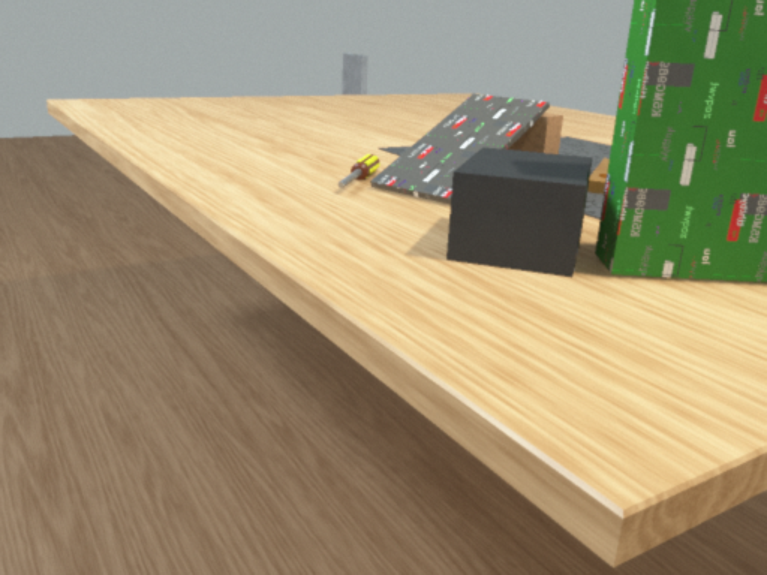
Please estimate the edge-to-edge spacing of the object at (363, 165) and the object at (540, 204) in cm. 15.4 cm.
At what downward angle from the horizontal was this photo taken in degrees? 20 degrees.
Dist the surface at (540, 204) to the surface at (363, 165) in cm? 32.8 cm.
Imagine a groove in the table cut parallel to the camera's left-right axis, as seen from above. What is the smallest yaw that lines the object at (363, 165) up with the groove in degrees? 77 degrees.
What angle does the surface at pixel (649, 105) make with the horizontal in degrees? 90 degrees.
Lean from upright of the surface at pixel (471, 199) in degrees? 0 degrees.
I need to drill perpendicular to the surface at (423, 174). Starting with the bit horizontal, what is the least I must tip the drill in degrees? 67 degrees.
